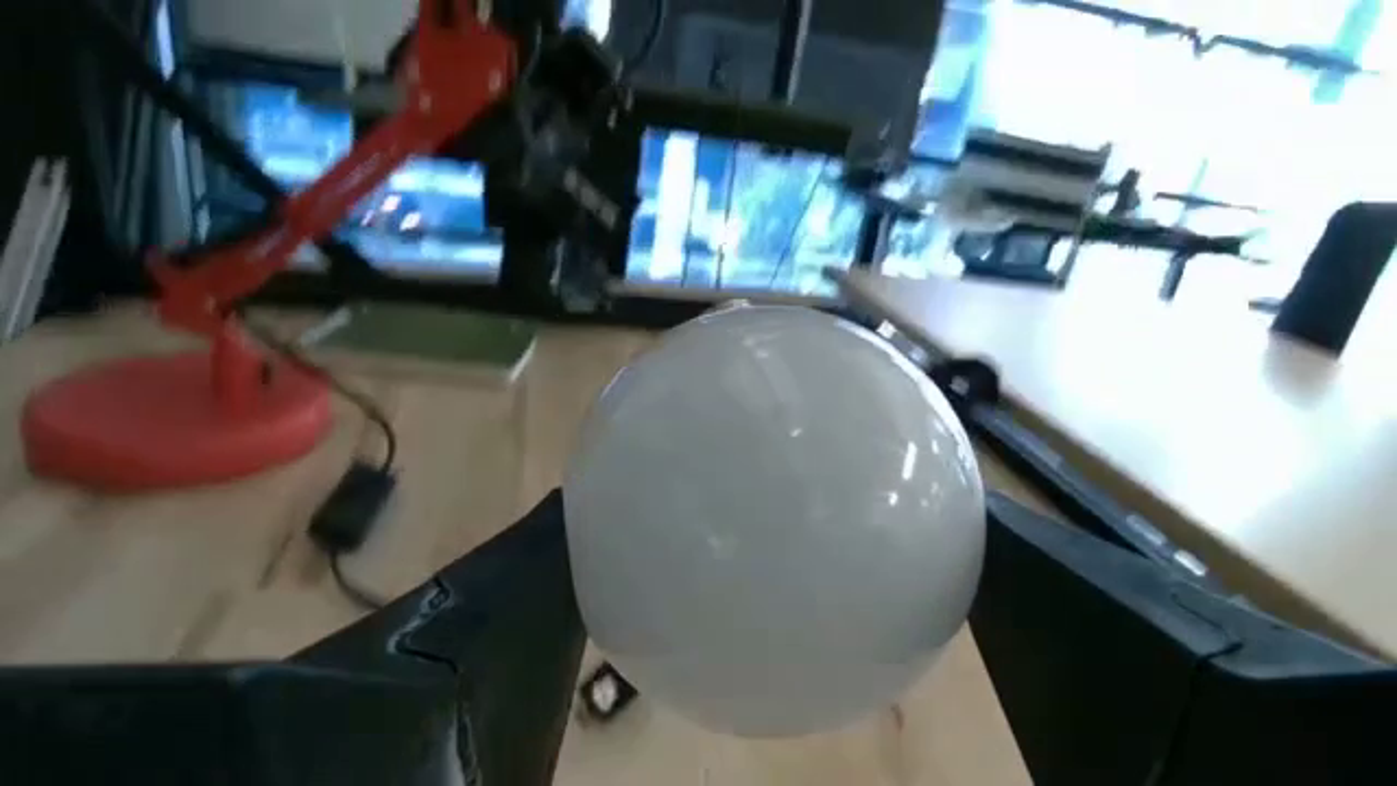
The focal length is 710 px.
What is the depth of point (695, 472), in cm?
8.3
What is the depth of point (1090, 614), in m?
0.07
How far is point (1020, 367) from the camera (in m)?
0.75
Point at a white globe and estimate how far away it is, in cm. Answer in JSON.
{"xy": [773, 492], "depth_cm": 8.2}
